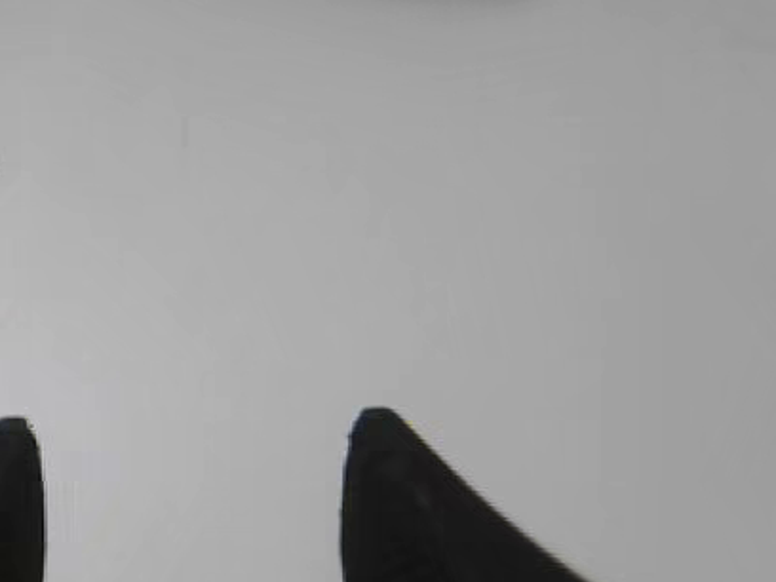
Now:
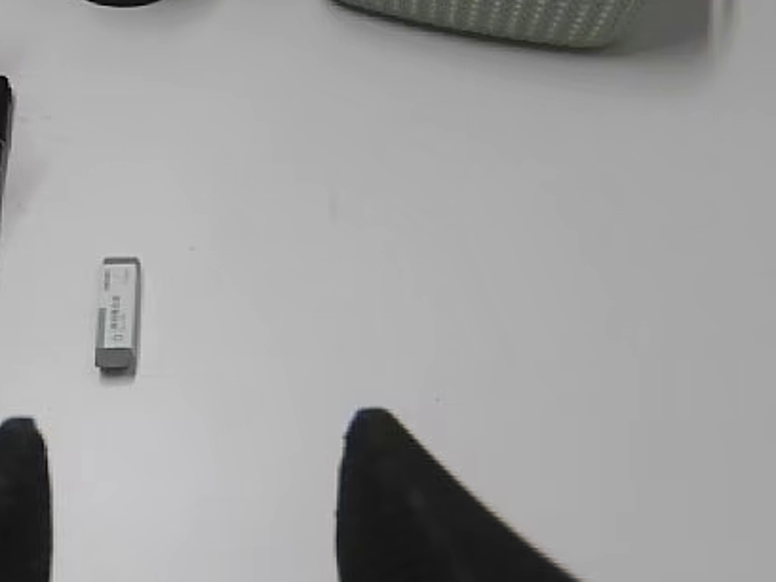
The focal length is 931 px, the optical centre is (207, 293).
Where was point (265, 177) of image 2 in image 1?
[110, 113]
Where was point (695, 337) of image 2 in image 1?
[537, 246]
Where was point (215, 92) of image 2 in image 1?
[50, 22]
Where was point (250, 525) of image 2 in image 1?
[121, 478]
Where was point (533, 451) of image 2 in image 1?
[393, 373]
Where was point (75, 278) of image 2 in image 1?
out of view
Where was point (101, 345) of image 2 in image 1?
out of view
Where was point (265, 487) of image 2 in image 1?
[134, 438]
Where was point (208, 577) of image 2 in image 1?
[82, 536]
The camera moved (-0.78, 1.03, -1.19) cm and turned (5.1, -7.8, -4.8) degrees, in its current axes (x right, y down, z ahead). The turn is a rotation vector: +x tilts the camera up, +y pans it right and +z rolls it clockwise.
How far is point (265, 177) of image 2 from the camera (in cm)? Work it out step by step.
Same point in image 1: (110, 113)
Lens distortion: small
Without the rotation = (110, 113) rotated by (-5.1, 7.8, 4.8) degrees = (249, 196)
Shift in y = 196 - 177 = 19 px
Pixels from centre = 196 - 293 = -97 px
Depth = (focal length · move down - pixels from centre · move ahead) / shift = (931 · 1.03 - (-97) · (-1.19)) / 19 = (958.93 - 115.43) / 19 = 843.5 / 19 = 44.4 cm
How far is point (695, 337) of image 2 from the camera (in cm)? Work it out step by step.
Same point in image 1: (537, 246)
Lens distortion: small
Without the rotation = (537, 246) rotated by (-5.1, 7.8, 4.8) degrees = (688, 364)
Shift in y = 364 - 337 = 27 px
Pixels from centre = 364 - 293 = 71 px
Depth = (focal length · move down - pixels from centre · move ahead) / shift = (931 · 1.03 - 71 · (-1.19)) / 27 = (958.93 - (-84.49)) / 27 = 1043.42 / 27 = 38.6 cm
